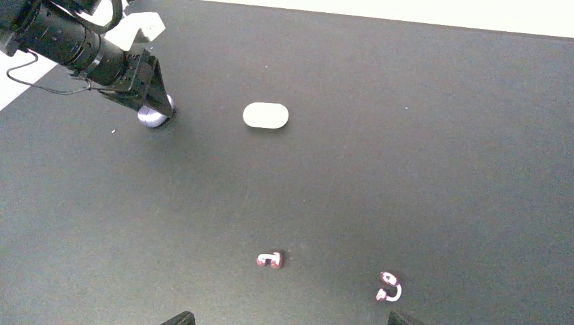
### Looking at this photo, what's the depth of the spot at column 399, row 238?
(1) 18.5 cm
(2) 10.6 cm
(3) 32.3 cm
3

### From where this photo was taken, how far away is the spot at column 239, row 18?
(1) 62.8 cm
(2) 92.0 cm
1

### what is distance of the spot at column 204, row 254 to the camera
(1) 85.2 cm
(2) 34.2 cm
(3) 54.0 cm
2

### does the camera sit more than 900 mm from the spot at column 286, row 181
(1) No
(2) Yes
1

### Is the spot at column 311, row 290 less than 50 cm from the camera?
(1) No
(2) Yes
2

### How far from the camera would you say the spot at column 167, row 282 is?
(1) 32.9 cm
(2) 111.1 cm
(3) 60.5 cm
1

